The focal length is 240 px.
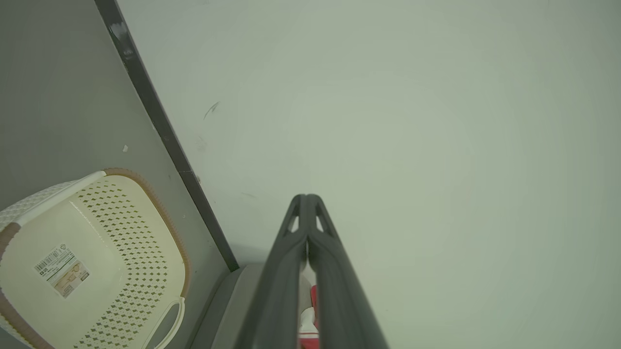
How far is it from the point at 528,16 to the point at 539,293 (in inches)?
32.74

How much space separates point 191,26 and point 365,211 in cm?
59.2

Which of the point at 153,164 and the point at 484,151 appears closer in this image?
the point at 484,151

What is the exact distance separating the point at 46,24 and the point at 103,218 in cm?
34.8

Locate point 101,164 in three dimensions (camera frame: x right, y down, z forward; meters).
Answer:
(-0.412, -0.009, 0.462)

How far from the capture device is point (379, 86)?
0.488m

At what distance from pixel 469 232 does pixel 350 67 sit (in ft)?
1.777

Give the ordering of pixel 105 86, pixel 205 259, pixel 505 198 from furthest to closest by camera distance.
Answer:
pixel 205 259 → pixel 505 198 → pixel 105 86

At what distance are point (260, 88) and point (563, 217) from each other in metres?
0.793

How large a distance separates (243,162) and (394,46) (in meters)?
0.437

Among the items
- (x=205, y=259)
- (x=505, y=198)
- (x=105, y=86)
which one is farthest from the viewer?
(x=205, y=259)

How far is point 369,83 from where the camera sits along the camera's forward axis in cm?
48.8

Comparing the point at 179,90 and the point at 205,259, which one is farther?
the point at 205,259

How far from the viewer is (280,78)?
1.667 feet

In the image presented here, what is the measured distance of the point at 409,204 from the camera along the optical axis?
629mm

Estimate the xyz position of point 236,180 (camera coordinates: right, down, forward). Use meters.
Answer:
(-0.202, 0.032, 0.669)

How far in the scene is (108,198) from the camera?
0.406m

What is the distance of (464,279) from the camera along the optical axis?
0.746 meters

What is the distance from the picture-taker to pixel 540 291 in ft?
2.378

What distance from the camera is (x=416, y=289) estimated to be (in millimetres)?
803

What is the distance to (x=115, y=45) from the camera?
50.3 cm

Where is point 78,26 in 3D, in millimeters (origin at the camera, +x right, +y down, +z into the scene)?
(-439, -271, 429)

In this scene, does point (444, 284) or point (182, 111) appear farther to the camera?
point (444, 284)
